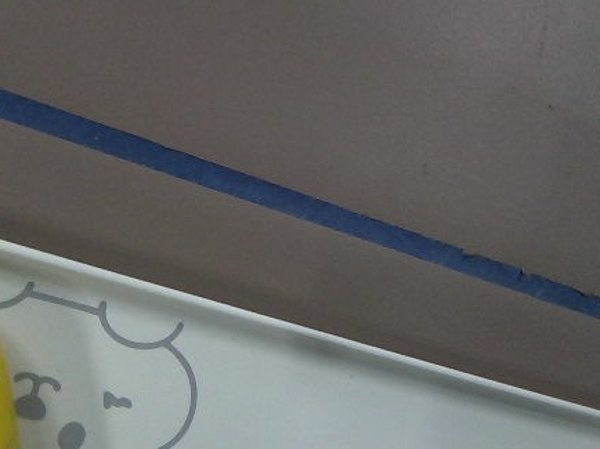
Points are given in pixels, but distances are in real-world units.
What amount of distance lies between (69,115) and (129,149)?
24 mm

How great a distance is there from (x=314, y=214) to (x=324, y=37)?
0.073 metres

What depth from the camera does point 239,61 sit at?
0.250m

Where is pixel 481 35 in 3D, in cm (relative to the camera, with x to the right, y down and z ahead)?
(8.0, -8.4, 28.5)

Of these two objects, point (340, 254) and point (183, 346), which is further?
point (340, 254)

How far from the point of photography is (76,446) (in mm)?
226

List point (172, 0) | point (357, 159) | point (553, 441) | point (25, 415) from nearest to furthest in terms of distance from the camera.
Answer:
point (25, 415), point (172, 0), point (357, 159), point (553, 441)

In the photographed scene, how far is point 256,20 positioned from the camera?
0.829 ft

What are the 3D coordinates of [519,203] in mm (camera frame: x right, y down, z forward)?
(98, -9, 289)

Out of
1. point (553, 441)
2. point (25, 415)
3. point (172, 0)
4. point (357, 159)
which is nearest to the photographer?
point (25, 415)

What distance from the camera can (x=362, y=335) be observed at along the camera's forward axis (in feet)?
0.867

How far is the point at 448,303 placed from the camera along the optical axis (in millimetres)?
277

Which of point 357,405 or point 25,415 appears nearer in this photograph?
point 25,415

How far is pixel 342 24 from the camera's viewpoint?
0.866ft

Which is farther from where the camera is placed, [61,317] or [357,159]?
[357,159]

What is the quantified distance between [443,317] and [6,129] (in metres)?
0.187

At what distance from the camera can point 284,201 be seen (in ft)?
0.836

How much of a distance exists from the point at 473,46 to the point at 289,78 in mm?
87

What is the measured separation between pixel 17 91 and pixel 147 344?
0.334 ft

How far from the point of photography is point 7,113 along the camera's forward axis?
22.3cm

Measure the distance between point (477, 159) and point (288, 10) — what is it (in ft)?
0.341

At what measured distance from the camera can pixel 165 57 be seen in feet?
0.791

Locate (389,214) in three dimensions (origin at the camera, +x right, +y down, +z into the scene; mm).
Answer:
(37, -4, 269)
